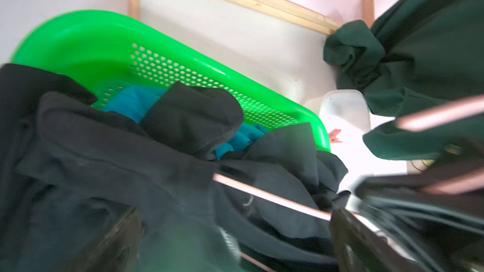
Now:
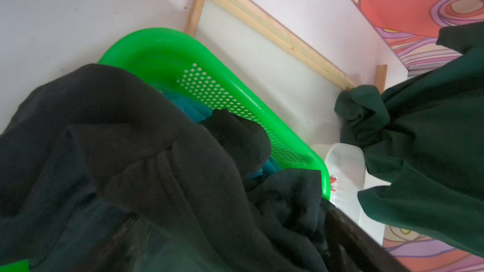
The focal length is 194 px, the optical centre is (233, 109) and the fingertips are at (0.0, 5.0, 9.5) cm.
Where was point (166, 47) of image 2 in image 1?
[91, 32]
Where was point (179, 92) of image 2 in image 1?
[138, 83]
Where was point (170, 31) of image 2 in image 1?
[88, 12]
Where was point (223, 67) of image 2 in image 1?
[168, 40]
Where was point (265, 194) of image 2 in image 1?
[255, 162]
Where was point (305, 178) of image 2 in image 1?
[293, 134]
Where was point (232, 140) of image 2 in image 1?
[194, 113]
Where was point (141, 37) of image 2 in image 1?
[54, 27]
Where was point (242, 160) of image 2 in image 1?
[209, 132]
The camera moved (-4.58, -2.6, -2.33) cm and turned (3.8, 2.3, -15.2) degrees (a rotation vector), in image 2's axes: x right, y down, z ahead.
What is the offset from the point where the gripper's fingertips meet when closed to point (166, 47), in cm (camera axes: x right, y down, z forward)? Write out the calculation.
Match in image 1: (91, 32)
Lens distortion: small
Corrected for the turn = (91, 32) rotated by (-3.8, -2.3, 15.2) degrees = (107, 9)
Disparity in x = 107 - 166 = -59 px
Pixels from centre = 107 - 233 = -126 px
Depth = (focal length * move right - pixels from centre * move ahead) / disparity = (194 * (-4.58) - (-126) * (-2.33)) / (-59) = (-888.52 - 293.58) / (-59) = -1182.1 / (-59) = 20.0 cm
Right of the camera ~ -6.9 cm
Down from the camera ~ -6.0 cm
Offset = (right, down, depth) - fingertips = (-6.9, -6.0, 20.0) - (0.0, 5.0, 9.5) = (-6.9, -11.0, 10.5) cm
Between the fingers? no
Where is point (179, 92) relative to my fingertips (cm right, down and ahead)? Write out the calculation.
Match in image 1: (138, 83)
Lens distortion: small
Corrected for the turn = (138, 83) rotated by (-3.8, -2.3, 15.2) degrees = (138, 70)
Disparity in x = 138 - 179 = -41 px
Pixels from centre = 138 - 233 = -95 px
Depth = (focal length * move right - pixels from centre * move ahead) / disparity = (194 * (-4.58) - (-95) * (-2.33)) / (-41) = (-888.52 - 221.35) / (-41) = -1109.87 / (-41) = 27.1 cm
Right of the camera ~ -7.6 cm
Down from the camera ~ -2.2 cm
Offset = (right, down, depth) - fingertips = (-7.6, -2.2, 27.1) - (0.0, 5.0, 9.5) = (-7.6, -7.2, 17.6) cm
Between the fingers? no
